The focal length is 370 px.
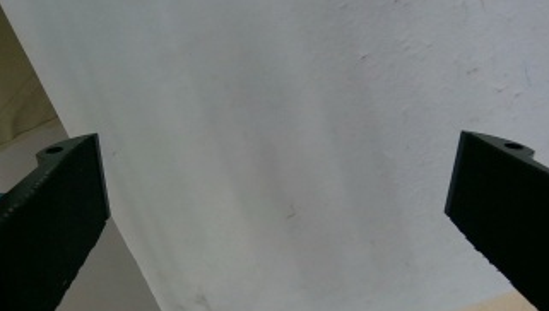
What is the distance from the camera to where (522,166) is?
82 millimetres

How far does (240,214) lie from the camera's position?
0.216m

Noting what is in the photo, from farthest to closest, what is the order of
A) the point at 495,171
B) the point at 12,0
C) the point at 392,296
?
the point at 392,296
the point at 12,0
the point at 495,171

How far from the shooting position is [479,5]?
206 mm

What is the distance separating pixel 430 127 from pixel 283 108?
0.084 m

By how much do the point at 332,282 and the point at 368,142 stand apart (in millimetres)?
88

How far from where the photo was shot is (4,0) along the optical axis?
0.587 feet

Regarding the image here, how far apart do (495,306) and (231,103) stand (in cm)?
20.6

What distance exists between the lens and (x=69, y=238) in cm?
7.8

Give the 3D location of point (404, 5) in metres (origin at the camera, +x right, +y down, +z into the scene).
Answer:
(0.068, -0.079, 0.202)

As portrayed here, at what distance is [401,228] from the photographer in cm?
22.8

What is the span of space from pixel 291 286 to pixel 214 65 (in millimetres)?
138

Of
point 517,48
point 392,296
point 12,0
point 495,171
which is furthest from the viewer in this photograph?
point 392,296

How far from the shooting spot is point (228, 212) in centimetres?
21.5

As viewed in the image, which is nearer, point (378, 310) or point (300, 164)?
point (300, 164)

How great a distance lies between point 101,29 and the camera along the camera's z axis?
0.614 feet

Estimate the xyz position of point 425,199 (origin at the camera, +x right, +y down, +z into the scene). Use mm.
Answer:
(87, 25, 226)

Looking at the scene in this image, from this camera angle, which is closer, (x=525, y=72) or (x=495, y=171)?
(x=495, y=171)

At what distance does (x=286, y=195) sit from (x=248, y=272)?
0.053m

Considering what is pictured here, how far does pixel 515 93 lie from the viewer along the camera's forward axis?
0.717ft

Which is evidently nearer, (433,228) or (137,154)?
(137,154)

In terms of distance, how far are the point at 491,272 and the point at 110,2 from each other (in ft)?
0.886

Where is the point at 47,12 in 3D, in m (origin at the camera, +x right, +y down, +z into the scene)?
(-0.120, -0.075, 0.182)
